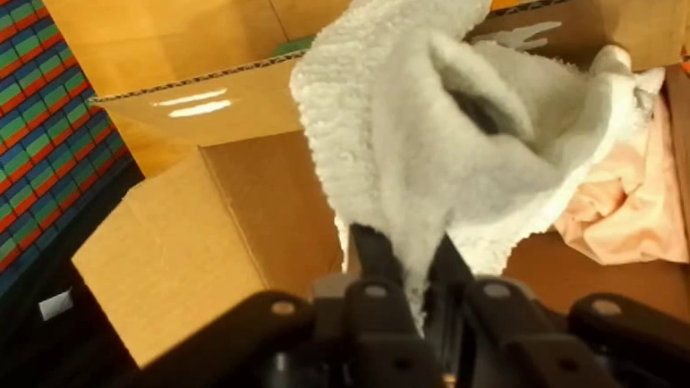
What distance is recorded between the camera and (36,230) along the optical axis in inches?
34.08

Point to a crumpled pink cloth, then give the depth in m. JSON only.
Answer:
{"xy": [630, 206], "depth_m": 0.494}

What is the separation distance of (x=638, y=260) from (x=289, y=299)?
18.83 inches

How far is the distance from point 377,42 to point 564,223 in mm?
394

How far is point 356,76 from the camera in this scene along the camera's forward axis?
175 mm

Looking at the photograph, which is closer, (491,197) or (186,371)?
(186,371)

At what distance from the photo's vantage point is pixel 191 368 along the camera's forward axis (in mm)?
101

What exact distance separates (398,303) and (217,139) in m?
0.31

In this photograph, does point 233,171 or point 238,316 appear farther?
point 233,171

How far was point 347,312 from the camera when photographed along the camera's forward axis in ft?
0.40

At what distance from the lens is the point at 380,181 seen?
0.17 m

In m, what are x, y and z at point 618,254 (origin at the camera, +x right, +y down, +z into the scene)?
(0.210, 0.046, 0.536)

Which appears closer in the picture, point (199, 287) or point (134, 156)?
point (199, 287)

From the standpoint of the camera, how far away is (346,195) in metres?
0.17

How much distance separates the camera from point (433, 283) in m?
0.15

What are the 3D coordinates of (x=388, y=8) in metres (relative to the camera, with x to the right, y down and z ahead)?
(0.012, -0.051, 0.179)

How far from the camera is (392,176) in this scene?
16.4cm
